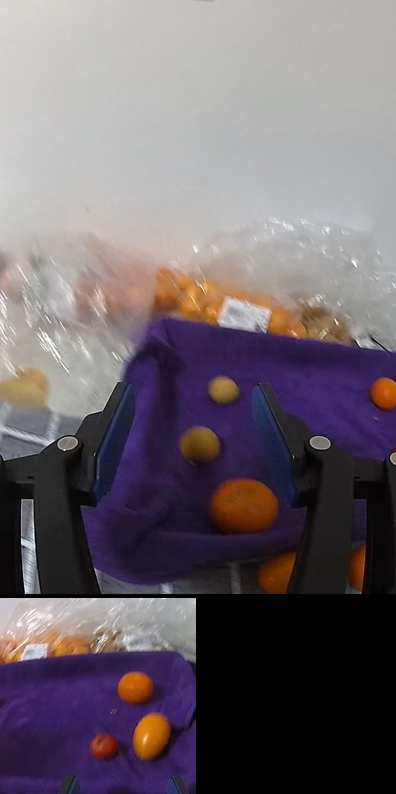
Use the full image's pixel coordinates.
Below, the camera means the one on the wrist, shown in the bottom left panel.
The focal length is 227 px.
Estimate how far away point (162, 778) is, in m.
0.185
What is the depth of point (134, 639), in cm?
31.7
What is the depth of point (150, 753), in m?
0.193
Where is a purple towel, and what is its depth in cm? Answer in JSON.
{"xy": [51, 730], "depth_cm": 24.0}
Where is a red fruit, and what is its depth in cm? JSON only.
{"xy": [104, 745], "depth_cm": 19.6}
